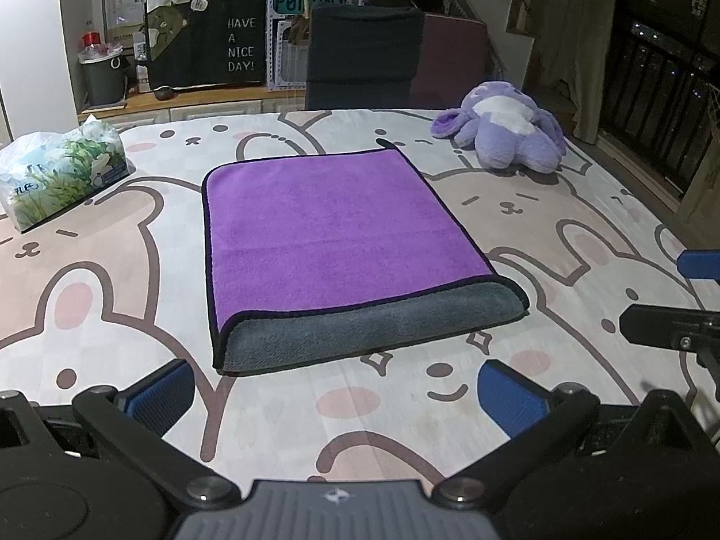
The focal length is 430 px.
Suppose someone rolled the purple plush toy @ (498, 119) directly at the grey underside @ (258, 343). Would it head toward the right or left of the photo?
Left.
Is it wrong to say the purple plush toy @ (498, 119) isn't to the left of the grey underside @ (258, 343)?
No.
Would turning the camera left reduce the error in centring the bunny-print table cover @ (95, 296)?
Yes.
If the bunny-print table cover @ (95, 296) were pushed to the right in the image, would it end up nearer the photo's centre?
Yes.
